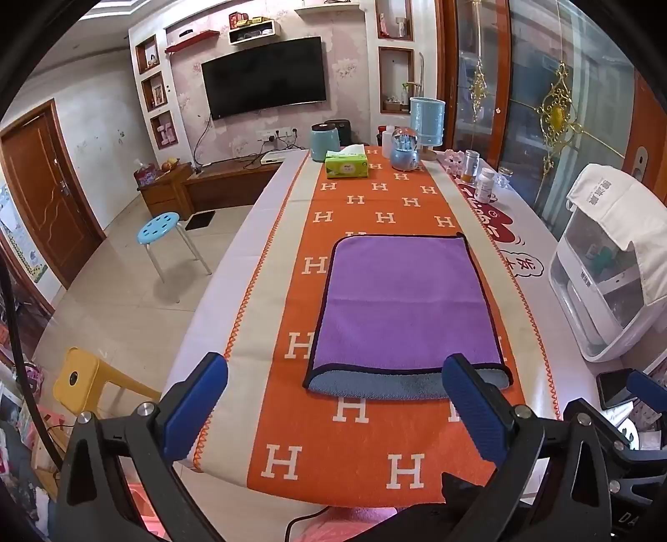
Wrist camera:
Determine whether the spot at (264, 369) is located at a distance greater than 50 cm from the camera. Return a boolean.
False
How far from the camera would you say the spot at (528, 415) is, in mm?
Depth: 57 mm.
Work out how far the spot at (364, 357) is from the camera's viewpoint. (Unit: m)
Looks like 0.349 m.
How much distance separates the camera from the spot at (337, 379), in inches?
12.4 in from the camera.
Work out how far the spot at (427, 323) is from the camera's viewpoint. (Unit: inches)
The depth is 14.9 in.
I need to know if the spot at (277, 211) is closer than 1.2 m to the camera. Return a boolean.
True
